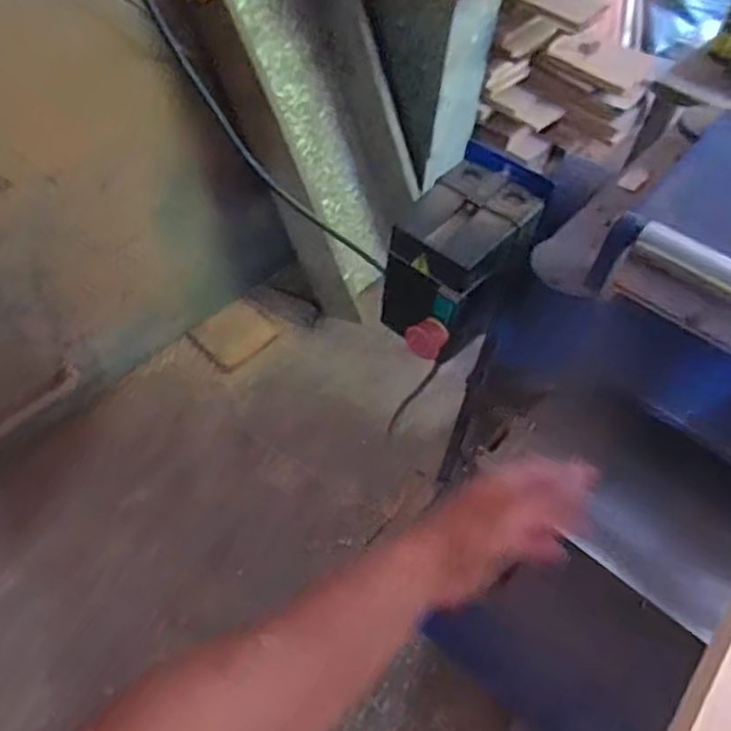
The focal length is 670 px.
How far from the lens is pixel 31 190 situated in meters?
1.325

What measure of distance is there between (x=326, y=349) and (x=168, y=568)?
0.645m

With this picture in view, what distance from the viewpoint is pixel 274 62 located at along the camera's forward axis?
144.6cm

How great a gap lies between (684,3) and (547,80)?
108.9 centimetres

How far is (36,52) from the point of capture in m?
1.197

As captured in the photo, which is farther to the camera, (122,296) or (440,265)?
(122,296)

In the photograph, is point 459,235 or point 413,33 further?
point 413,33

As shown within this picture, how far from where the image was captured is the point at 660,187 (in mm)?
717

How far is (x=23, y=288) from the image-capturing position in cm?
138.9

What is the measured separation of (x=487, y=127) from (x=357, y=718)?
1425 millimetres

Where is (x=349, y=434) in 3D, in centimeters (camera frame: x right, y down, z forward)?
(-4.3, 16.0, 159.7)

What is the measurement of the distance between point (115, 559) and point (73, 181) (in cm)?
81.4

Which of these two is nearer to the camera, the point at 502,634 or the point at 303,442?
the point at 502,634

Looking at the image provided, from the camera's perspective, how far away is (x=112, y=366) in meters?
1.553

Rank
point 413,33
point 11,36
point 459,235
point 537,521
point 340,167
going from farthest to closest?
point 340,167 → point 413,33 → point 11,36 → point 459,235 → point 537,521

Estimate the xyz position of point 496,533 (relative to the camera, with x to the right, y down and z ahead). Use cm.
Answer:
(8.6, 11.2, 46.4)

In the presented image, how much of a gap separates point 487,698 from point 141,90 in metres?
1.399

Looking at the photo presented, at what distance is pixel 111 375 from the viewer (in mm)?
1560

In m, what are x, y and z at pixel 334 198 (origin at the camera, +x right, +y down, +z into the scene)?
(-0.084, -0.434, 1.693)

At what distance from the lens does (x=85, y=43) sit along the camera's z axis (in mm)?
1244

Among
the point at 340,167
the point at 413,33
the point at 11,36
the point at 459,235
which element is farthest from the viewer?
the point at 340,167

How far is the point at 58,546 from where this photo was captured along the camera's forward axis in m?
1.410

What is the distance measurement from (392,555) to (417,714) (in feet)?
3.282
